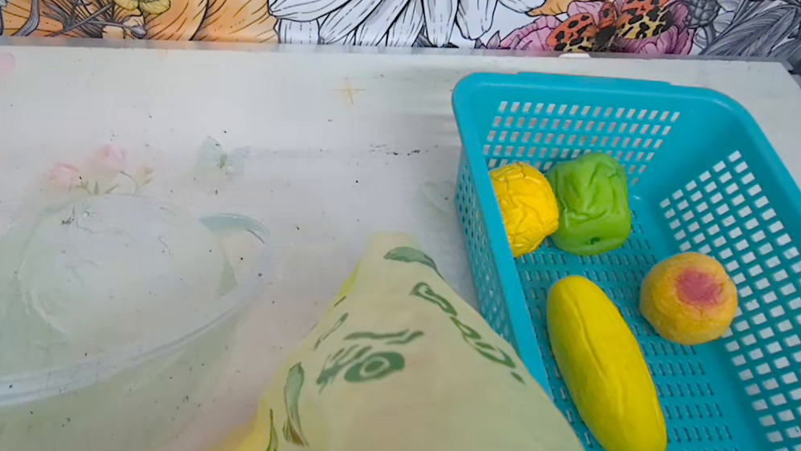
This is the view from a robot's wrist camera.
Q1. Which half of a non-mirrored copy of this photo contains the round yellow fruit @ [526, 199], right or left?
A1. Right.

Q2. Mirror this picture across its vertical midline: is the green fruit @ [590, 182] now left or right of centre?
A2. Left.

